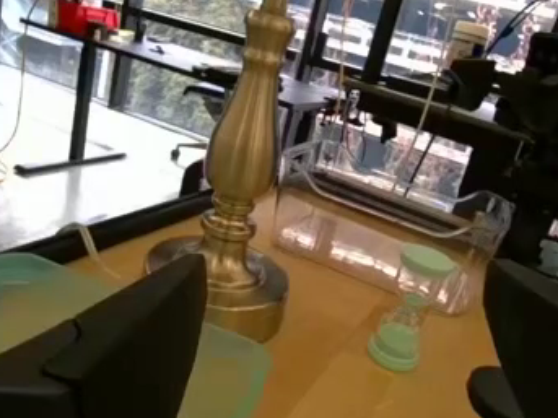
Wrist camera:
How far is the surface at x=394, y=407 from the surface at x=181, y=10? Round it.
Around 13 feet

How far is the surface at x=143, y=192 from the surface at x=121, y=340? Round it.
Around 10 feet

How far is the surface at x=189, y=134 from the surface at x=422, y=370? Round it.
Around 12 feet

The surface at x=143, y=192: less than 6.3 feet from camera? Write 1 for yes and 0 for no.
0

